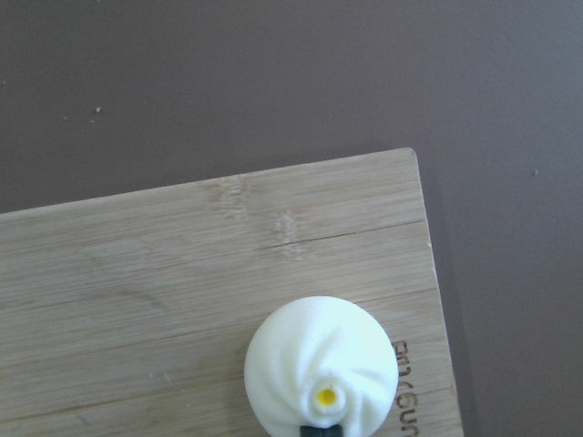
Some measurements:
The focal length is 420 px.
If I'm looking through this camera, how far away is the spot at 91,370?
179 mm
Please compare the spot at 475,302 and the spot at 56,223 and say which is nearer to the camera.
The spot at 56,223
Depth reading at the spot at 196,143?
202 mm
what depth is the spot at 25,145 at
196 mm
Checking: how far is the spot at 86,127 from my camera right now?
199 mm
Give me the range from the camera to the spot at 381,247.
188 mm
Find the distance between the spot at 25,145 and the spot at 91,370.
108 mm
